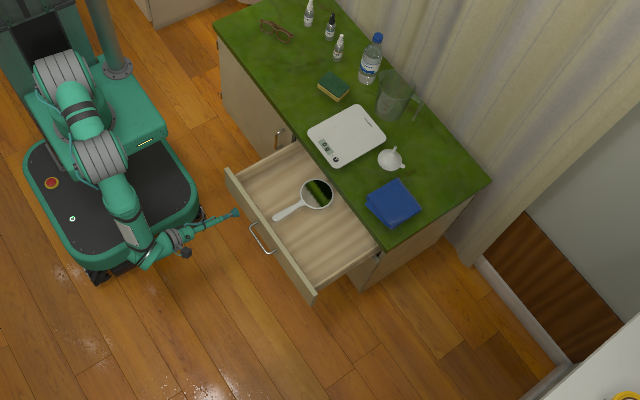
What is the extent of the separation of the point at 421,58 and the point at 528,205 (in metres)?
0.590

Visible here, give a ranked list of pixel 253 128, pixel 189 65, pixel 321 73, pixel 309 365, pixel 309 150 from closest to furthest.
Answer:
pixel 309 150
pixel 321 73
pixel 309 365
pixel 253 128
pixel 189 65

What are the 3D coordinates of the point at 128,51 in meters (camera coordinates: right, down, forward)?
(-0.881, -0.683, 2.621)

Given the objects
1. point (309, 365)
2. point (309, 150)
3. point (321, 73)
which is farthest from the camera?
point (309, 365)

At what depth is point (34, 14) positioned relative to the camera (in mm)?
1471

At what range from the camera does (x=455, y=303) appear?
2282 mm

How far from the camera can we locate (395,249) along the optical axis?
73.83 inches

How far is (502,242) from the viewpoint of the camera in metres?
2.117

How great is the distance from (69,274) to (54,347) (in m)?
0.273

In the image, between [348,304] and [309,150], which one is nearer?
[309,150]

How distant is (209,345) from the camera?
210.7cm

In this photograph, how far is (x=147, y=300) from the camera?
215.1 cm

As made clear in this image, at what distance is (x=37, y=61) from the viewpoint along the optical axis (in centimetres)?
125.3

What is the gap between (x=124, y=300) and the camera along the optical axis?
2.142m

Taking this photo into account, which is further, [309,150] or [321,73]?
[321,73]

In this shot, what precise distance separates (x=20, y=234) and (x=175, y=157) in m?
0.688

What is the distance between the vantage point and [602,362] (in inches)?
39.90

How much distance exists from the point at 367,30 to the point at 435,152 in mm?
550

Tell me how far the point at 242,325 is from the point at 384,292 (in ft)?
1.876

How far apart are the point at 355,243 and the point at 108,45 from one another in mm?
954

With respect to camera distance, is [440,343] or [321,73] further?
[440,343]

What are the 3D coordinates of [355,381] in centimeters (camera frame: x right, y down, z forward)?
(13.2, 67.2, 211.1)

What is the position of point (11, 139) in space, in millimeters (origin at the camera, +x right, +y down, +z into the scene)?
(-1283, -252, 2369)
